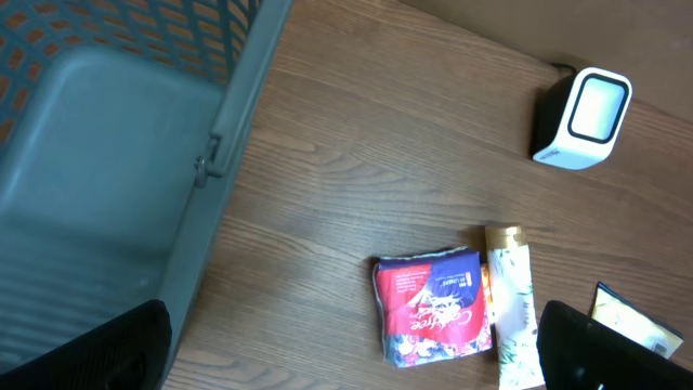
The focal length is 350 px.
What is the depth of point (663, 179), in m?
0.568
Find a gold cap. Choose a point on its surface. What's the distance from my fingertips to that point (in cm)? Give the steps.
Where the fingertips would meet: at (344, 320), depth ≈ 9.5 cm
Gold cap: at (504, 236), depth ≈ 44.0 cm
Ahead = object depth − fingertip depth = 44.0 − 9.5 = 34.5 cm
Right of the fingertips ≈ 19.7 cm
Down from the fingertips ≈ 1.7 cm
Total distance = √(ahead² + right² + down²) = √(34.5² + 19.7² + 1.7²) = 39.8 cm
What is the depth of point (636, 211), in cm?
55.1
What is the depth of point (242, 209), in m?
0.442
